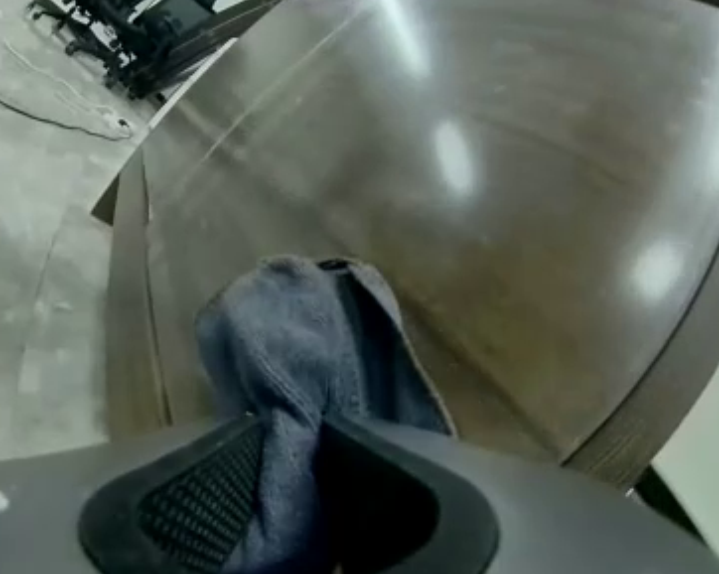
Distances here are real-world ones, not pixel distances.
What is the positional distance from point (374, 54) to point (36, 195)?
0.679m

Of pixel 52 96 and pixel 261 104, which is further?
pixel 52 96

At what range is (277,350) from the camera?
105mm

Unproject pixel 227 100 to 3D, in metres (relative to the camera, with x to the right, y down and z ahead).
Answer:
(-0.167, -0.250, 0.324)

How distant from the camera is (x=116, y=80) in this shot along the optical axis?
1.310m

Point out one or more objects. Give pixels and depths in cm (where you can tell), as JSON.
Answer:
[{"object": "cloth", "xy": [300, 364], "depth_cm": 10.5}, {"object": "brown door", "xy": [507, 187]}]

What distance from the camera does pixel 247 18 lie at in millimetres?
1939

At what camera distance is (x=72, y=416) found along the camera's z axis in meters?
0.241

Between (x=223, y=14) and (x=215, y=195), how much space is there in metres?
3.001

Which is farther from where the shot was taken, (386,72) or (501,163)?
(386,72)

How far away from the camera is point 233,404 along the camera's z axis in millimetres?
103

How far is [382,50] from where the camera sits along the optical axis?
0.205m

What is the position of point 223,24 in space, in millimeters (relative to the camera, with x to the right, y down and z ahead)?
(-1083, -2319, 1864)

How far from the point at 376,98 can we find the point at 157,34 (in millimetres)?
2591

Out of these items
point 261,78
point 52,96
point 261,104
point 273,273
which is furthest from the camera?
point 52,96

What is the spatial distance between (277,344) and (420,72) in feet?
0.625

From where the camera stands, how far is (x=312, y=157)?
0.186 m

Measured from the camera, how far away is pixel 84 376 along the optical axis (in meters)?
0.288
